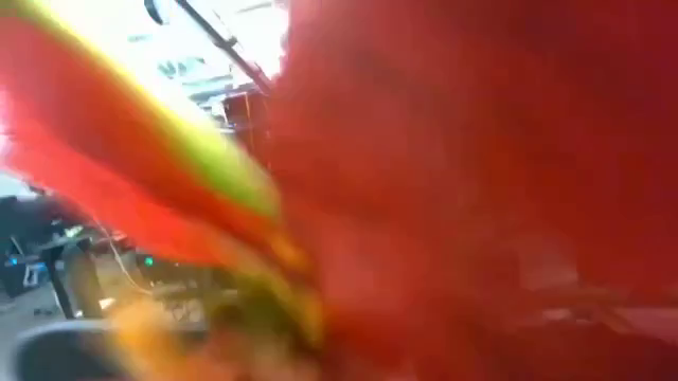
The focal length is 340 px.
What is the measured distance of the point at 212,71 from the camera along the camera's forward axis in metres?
2.253
